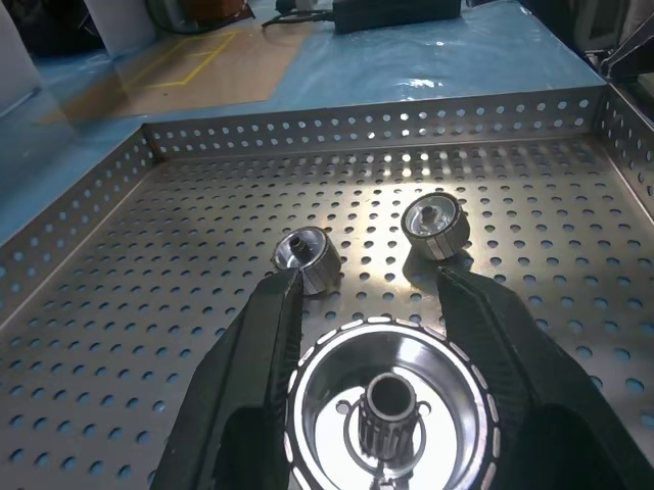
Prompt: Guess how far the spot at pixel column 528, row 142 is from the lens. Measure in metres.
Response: 0.312 m.

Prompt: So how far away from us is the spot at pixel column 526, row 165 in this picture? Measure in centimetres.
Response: 28.9 cm.

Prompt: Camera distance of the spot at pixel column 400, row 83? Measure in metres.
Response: 0.435 m.

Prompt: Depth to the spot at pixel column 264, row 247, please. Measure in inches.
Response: 10.7 in.

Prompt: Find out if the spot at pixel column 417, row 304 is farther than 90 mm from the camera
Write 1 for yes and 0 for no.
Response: 1

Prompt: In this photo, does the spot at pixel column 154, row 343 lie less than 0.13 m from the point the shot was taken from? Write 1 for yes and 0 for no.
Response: 0

